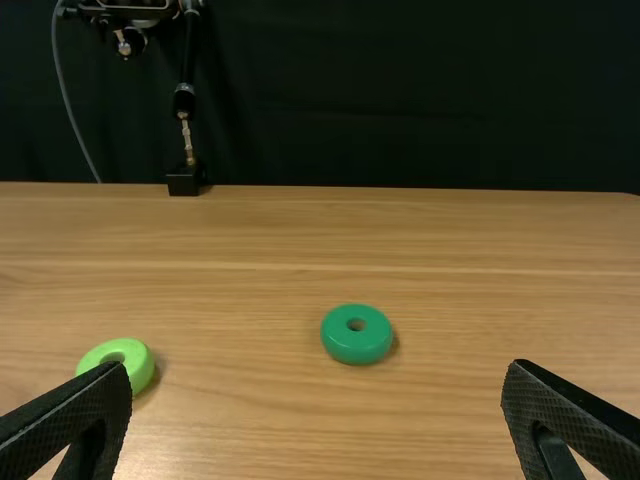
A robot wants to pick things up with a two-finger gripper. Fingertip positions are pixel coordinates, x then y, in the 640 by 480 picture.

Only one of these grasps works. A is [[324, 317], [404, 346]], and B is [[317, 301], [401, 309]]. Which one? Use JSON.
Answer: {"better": "A", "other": "misses"}

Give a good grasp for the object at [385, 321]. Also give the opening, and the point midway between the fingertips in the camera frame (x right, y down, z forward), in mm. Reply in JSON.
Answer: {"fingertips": [[309, 335], [404, 345]], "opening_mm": 78, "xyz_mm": [35, 82, 322]}

